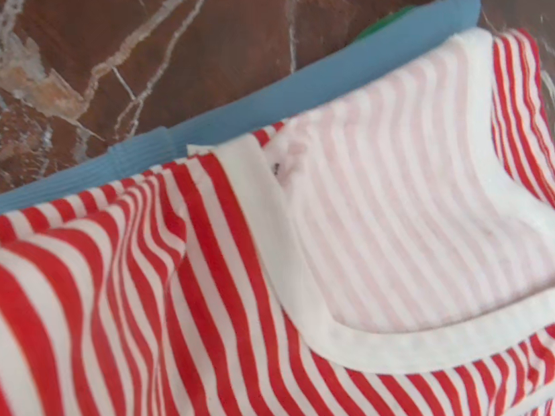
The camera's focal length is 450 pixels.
Q: What's the depth of point x=171, y=296 in this frame?
A: 134mm.
Q: Depth to point x=365, y=260, please.
A: 177mm.
Q: Tell me how far it is between point x=447, y=128 and point x=171, y=296.
A: 120mm.
Q: Looking at this photo, what's the depth of point x=507, y=386?
A: 198mm.
